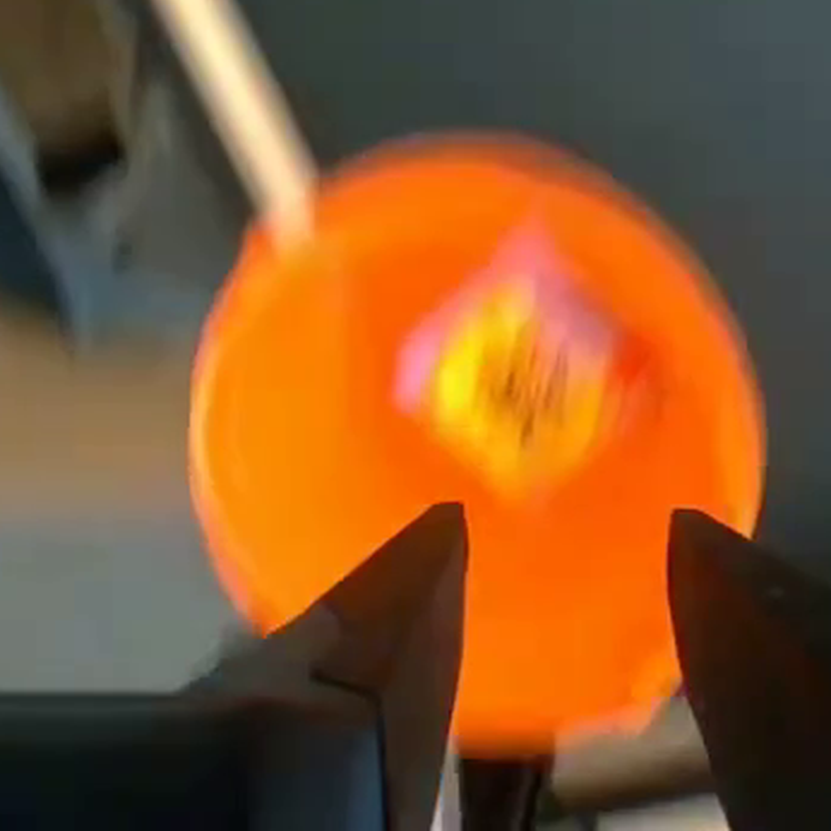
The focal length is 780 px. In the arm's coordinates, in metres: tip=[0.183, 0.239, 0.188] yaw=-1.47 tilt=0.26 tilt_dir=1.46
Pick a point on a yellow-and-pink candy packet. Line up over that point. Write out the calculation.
Yellow-and-pink candy packet: at (517, 378)
Spot straight below the gripper: (668, 298)
Offset right in the picture ≈ -0.046 m
Offset up in the picture ≈ -0.021 m
Picture right, in the arm's axes = (cos(yaw), sin(yaw)) = (cos(-1.47), sin(-1.47)) = (0.101, -0.995)
Picture up, in the arm's axes = (-sin(yaw), cos(yaw)) = (0.995, 0.101)
Move = offset right × picture right + offset up × picture up = -0.046 × (0.101, -0.995) + (-0.021) × (0.995, 0.101) = (-0.026, 0.044) m
New position = tip + move = (0.183, 0.239) + (-0.026, 0.044) = (0.157, 0.283) m
Length of the move = √((-0.026)² + 0.044²) = 0.051 m
Lined up to begin with (within 0.02 m)? 0.051 ≥ 0.02, so no
